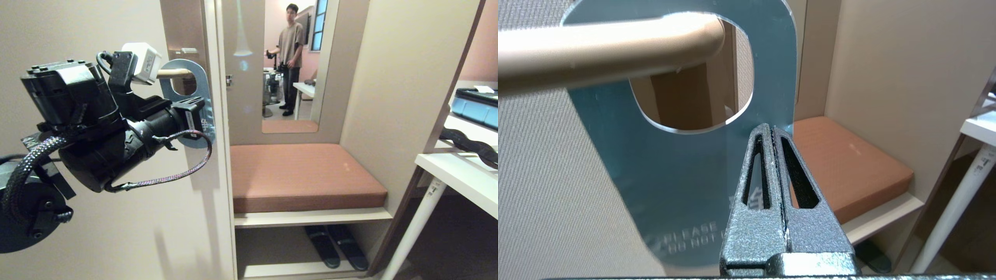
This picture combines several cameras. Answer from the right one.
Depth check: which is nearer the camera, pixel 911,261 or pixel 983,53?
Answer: pixel 983,53
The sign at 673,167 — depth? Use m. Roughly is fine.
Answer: approximately 0.12 metres
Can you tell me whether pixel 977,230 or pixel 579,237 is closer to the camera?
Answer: pixel 579,237
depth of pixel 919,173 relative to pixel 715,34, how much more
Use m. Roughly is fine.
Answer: approximately 0.67 metres
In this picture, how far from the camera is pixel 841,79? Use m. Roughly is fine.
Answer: approximately 0.93 metres
